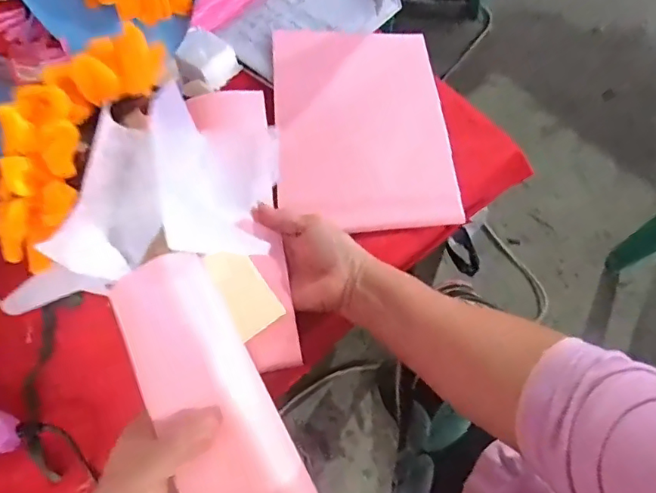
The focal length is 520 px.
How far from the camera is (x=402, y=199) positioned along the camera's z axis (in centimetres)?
52.7

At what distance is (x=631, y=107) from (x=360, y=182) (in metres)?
0.976

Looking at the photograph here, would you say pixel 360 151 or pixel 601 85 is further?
pixel 601 85

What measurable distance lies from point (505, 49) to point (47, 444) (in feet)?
4.277

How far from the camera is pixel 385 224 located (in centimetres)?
52.1

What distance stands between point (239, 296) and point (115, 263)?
0.389ft

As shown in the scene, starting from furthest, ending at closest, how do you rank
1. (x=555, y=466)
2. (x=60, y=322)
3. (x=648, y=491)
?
(x=60, y=322), (x=555, y=466), (x=648, y=491)

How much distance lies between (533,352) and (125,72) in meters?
0.333

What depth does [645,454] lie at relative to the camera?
0.243 m

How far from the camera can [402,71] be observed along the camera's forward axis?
1.847 feet

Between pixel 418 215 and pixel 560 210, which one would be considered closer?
pixel 418 215

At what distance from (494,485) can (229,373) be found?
219 millimetres

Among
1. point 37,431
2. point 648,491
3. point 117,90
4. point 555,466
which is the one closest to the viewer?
point 648,491

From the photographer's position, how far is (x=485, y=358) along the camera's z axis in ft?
1.129

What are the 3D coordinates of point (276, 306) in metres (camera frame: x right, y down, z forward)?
(-0.041, 0.048, 0.416)

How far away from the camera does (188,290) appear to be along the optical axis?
319mm

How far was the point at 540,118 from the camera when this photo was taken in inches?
45.96

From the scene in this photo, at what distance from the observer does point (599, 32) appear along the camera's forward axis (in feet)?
3.973

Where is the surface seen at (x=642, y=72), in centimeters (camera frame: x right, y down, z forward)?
(72.5, -40.0, 119.2)

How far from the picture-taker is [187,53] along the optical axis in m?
0.574

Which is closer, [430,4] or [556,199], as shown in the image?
[556,199]

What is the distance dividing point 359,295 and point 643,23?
3.883ft

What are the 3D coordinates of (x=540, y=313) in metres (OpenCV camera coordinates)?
(0.392, 0.123, 0.953)
